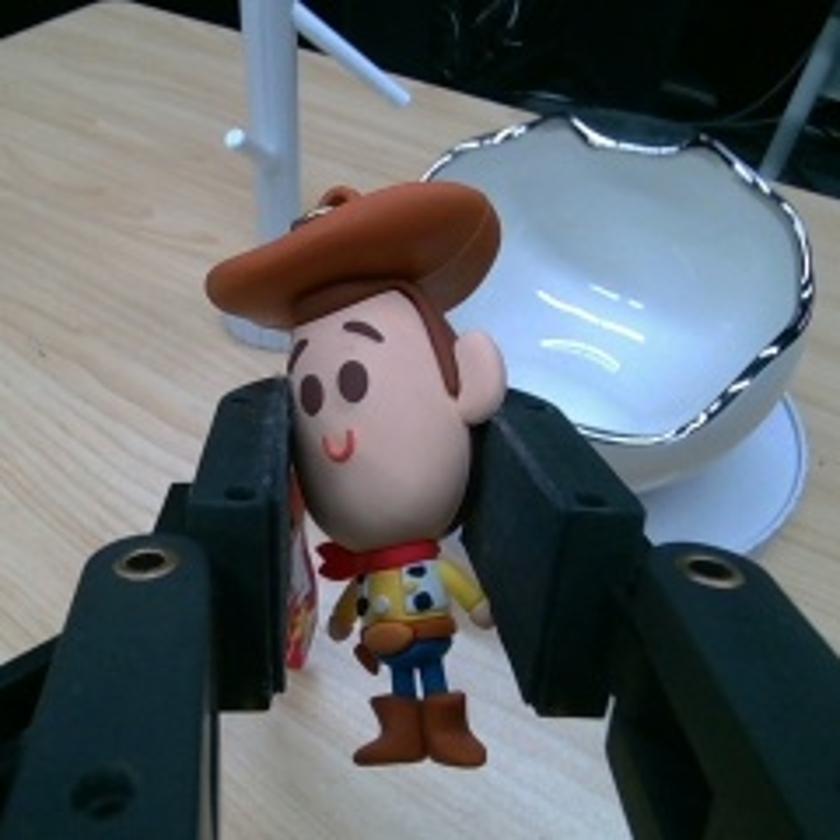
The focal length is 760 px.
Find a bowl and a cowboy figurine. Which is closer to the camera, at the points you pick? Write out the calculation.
Bowl: pixel (638, 306), depth: about 29.4 cm
Cowboy figurine: pixel (362, 281), depth: about 10.0 cm
Compare the depths: 10.0 < 29.4
Answer: cowboy figurine
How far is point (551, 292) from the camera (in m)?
0.305
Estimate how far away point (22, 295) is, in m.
0.381
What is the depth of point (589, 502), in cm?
7.4
